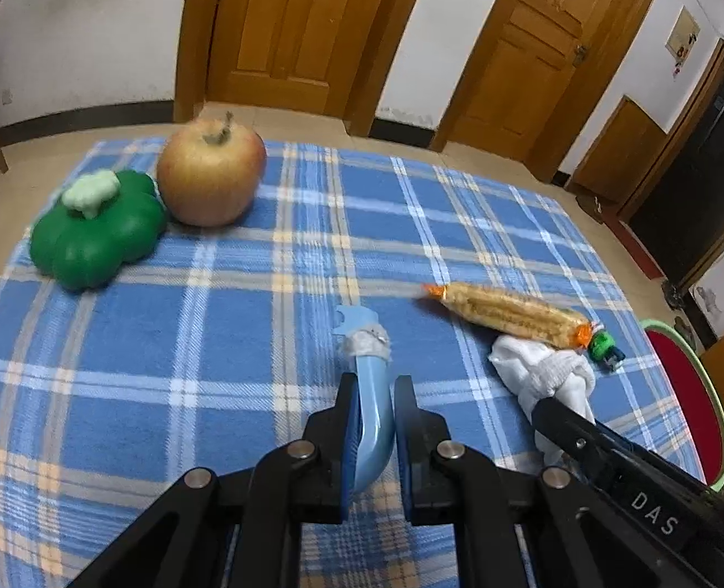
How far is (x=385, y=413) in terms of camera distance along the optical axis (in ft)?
0.356

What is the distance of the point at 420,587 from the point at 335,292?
15.7 centimetres

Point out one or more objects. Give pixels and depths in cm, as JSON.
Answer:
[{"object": "blue tube", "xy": [371, 417], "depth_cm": 10.7}]

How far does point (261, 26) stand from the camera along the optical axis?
124.6 cm

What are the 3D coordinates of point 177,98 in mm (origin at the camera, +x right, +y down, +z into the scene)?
(-873, -905, 1231)

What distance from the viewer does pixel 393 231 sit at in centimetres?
24.3

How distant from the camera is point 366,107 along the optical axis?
4.891ft

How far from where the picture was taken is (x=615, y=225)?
205.9cm

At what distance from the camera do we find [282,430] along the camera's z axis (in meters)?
0.135

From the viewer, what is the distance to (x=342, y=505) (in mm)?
65

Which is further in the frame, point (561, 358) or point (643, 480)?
point (561, 358)

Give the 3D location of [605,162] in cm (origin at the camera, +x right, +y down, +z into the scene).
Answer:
(175.6, -97.4, 188.1)

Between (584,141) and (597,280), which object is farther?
(584,141)

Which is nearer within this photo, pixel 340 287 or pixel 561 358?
pixel 561 358

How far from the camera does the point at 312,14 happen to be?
1229mm

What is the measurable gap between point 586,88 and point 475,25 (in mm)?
945

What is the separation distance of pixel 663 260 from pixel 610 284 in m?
2.661

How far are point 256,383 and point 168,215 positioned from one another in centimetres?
13.0
